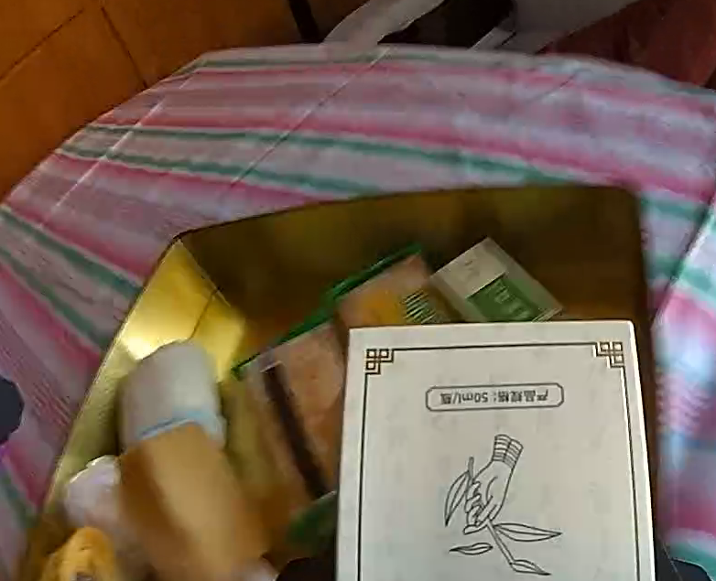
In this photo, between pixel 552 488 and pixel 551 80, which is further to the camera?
pixel 551 80

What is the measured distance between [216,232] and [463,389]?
0.884 feet

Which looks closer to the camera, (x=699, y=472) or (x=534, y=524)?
(x=534, y=524)

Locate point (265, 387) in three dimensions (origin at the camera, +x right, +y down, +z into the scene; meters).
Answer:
(-0.046, 0.046, 0.270)

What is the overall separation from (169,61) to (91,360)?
30.35 inches

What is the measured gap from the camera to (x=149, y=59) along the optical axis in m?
0.939

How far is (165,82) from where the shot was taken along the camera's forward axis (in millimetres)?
771

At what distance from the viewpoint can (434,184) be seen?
359mm

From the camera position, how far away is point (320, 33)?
118.0 cm

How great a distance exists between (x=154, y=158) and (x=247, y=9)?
64.4cm

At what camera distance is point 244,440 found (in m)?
0.283

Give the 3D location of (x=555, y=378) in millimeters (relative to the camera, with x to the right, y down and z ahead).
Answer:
(33, 15, 89)

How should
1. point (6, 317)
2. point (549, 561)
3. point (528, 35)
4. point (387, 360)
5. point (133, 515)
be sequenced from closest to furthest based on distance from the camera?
point (549, 561) < point (387, 360) < point (133, 515) < point (6, 317) < point (528, 35)

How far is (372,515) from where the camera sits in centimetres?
8.6

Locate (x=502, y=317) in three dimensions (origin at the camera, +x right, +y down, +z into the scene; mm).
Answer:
(60, 11, 229)

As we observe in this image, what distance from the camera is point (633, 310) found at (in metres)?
0.238

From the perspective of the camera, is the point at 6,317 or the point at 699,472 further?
the point at 6,317

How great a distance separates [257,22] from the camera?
108.9 centimetres

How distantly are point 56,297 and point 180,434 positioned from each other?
35.4 centimetres

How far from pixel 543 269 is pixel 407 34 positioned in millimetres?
617

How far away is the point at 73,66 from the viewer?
0.829m

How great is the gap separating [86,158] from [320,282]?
0.543m

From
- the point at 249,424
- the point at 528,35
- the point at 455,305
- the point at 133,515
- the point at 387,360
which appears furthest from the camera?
the point at 528,35
